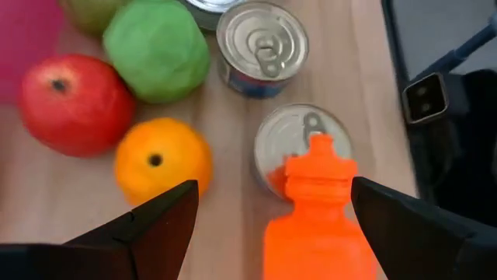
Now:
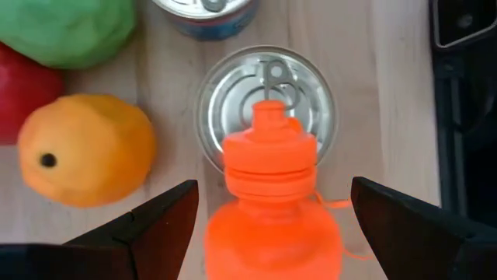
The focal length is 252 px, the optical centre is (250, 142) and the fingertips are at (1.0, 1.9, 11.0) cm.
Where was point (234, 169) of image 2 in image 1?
[297, 176]
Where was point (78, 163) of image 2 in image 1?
[177, 166]
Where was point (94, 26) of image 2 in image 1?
[191, 73]
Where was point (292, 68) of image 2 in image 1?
[324, 120]
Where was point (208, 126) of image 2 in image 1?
[263, 154]
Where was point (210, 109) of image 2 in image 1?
[264, 142]
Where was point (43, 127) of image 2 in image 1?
[152, 135]
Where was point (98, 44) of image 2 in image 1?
[187, 86]
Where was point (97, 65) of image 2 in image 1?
[168, 103]
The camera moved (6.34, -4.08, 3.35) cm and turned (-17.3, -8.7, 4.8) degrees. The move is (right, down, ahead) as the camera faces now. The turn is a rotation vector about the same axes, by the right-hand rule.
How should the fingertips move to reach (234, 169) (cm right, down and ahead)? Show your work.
Same point in image 1: (297, 176)
Lens distortion: small
Corrected for the turn = (297, 176) rotated by (17.3, 8.7, -4.8) degrees = (338, 93)
Parallax in x = 338 - 234 = 104 px
Pixels from centre = 338 - 250 = 88 px
Depth = (focal length * move right - pixels from centre * move ahead) / parallax = (252 * 6.34 - 88 * 3.35) / 104 = (1597.68 - 294.8) / 104 = 1302.88 / 104 = 12.5 cm
Right of the camera = (x - centre x) * depth / focal length = (234 - 250) * 12.5 / 252 = -0.8 cm
Down from the camera = (y - centre y) * depth / focal length = (169 - 142) * 12.5 / 252 = 1.3 cm
Offset = (right, down, depth) - fingertips = (-0.8, 1.3, 12.5) - (1.0, 1.9, 11.0) = (-1.8, -0.6, 1.5) cm
Between the fingers? no
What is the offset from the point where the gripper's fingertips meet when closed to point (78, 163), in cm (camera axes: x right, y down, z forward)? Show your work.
Same point in image 1: (177, 166)
Lens distortion: small
Corrected for the turn = (177, 166) rotated by (17.3, 8.7, -4.8) degrees = (216, 94)
Parallax in x = 216 - 78 = 138 px
Pixels from centre = 216 - 250 = -34 px
Depth = (focal length * move right - pixels from centre * move ahead) / parallax = (252 * 6.34 - (-34) * 3.35) / 138 = (1597.68 - (-113.9)) / 138 = 1711.58 / 138 = 12.4 cm
Right of the camera = (x - centre x) * depth / focal length = (78 - 250) * 12.4 / 252 = -8.5 cm
Down from the camera = (y - centre y) * depth / focal length = (163 - 142) * 12.4 / 252 = 1.0 cm
Offset = (right, down, depth) - fingertips = (-8.5, 1.0, 12.4) - (1.0, 1.9, 11.0) = (-9.5, -0.9, 1.4) cm
Between the fingers? no
